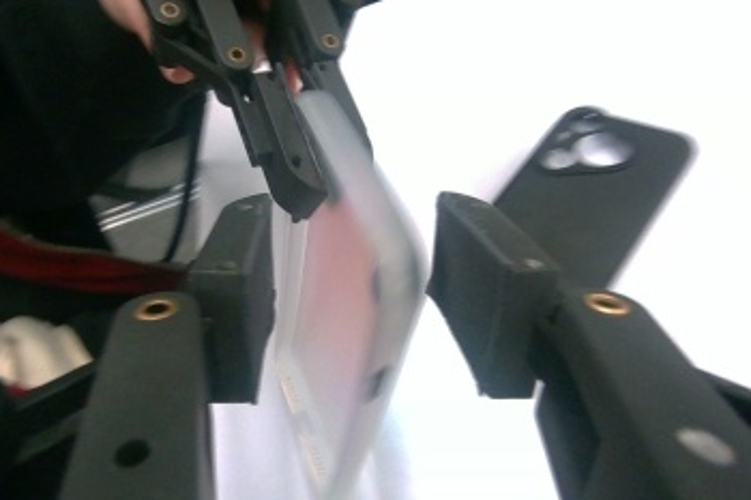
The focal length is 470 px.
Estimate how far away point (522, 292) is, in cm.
7.7
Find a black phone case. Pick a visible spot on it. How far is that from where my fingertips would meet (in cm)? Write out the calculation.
Where the fingertips would meet: pixel (357, 269), depth ≈ 11.2 cm
Black phone case: pixel (599, 189), depth ≈ 26.5 cm
Ahead = object depth − fingertip depth = 26.5 − 11.2 = 15.3 cm
Right of the fingertips ≈ 15.0 cm
Down from the fingertips ≈ -3.6 cm
Straight-line distance = √(ahead² + right² + down²) = √(15.3² + 15.0² + (-3.6)²) = 21.7 cm
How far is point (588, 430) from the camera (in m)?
0.063
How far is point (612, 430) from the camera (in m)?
0.056
